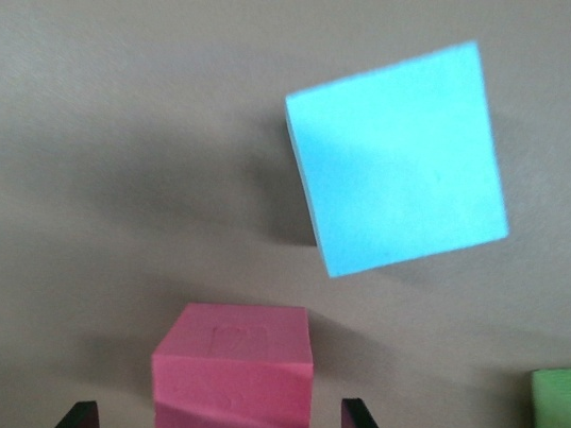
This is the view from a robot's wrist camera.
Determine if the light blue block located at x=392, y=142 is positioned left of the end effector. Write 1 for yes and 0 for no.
0

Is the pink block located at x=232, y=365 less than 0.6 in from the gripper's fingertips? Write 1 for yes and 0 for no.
0

